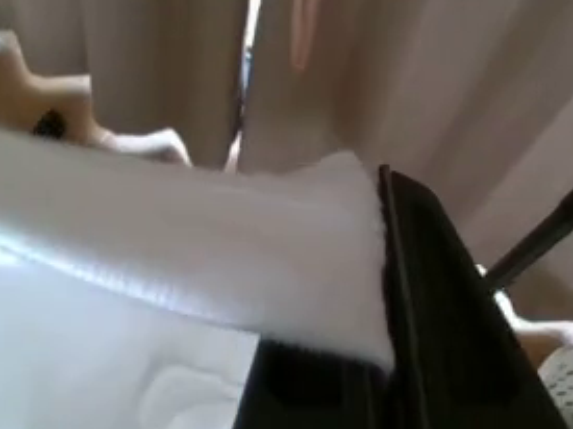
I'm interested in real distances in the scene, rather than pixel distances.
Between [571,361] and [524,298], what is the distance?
28.2 centimetres

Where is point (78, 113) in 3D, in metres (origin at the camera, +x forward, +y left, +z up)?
(1.384, 0.414, 0.202)

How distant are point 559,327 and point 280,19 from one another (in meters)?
0.785

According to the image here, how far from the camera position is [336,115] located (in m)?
1.076

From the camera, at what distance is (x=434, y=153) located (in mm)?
1066

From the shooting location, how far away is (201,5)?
3.167ft

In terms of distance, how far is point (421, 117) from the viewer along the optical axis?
973 millimetres

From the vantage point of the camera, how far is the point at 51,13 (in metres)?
1.196

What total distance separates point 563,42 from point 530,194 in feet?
0.894

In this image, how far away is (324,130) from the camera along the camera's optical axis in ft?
3.705

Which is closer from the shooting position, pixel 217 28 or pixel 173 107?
pixel 217 28

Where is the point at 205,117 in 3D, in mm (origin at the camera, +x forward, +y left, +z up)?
(1171, 136, 165)

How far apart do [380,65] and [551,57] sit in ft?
0.724

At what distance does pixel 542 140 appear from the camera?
32.93 inches

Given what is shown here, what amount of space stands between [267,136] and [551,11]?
0.532 m

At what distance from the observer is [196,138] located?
4.068 feet

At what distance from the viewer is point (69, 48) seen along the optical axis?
4.217ft

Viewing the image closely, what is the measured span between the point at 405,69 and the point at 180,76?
0.445 metres

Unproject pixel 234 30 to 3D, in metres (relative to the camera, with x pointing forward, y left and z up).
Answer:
(0.960, 0.071, 0.258)
